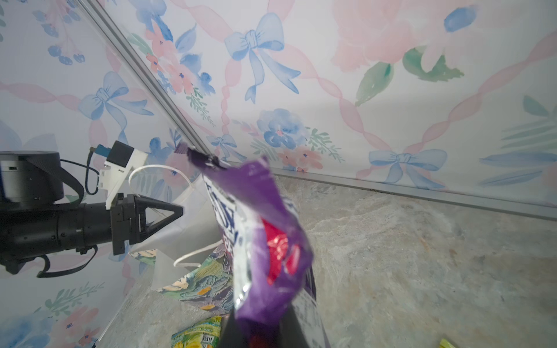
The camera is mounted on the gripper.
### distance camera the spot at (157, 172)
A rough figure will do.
Around 70cm.

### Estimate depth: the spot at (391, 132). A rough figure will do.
Around 41cm.

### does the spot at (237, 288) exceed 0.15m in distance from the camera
No.

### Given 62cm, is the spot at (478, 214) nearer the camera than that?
Yes.

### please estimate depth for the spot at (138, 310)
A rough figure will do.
Around 55cm.

